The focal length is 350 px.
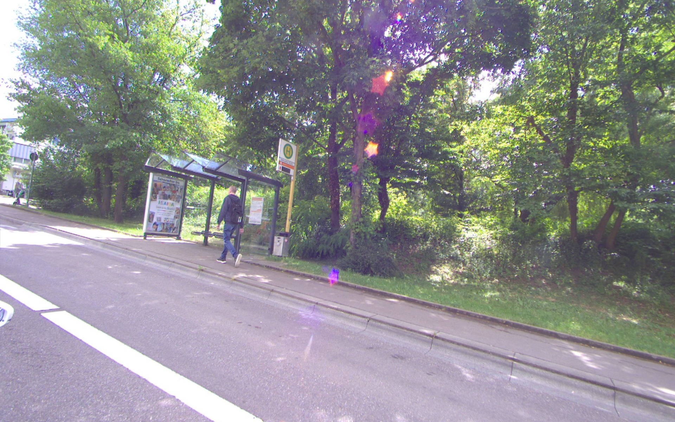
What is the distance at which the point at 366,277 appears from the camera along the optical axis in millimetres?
8718

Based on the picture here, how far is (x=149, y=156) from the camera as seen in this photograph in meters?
18.1

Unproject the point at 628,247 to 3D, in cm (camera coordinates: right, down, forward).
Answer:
(951, 85, 1142)

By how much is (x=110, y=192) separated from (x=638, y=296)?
24149 mm

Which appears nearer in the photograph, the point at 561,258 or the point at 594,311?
the point at 594,311

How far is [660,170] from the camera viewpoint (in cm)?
1041

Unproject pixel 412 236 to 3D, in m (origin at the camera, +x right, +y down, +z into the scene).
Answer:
(2.98, 0.61, 14.04)

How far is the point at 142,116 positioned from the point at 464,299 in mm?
16358

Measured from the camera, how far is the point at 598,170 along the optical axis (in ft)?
28.4

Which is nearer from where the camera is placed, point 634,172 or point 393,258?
point 634,172

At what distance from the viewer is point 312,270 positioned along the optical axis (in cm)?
889

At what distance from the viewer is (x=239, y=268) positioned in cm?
825

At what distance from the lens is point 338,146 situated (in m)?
14.2

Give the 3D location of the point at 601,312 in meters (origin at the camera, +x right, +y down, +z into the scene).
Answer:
(6.21, 2.09, 8.22)

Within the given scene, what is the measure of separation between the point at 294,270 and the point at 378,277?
2.17 meters

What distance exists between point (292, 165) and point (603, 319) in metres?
8.65

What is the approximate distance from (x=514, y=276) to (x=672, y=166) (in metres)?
4.94

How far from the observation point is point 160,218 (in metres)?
12.2

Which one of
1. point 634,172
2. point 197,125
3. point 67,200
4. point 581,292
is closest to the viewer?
point 634,172

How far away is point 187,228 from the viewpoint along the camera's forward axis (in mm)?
18089

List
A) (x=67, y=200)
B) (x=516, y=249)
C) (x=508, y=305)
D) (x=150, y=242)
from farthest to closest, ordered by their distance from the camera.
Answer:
(x=67, y=200), (x=516, y=249), (x=150, y=242), (x=508, y=305)

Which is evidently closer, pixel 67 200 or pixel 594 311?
pixel 594 311

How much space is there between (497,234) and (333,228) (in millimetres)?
6490
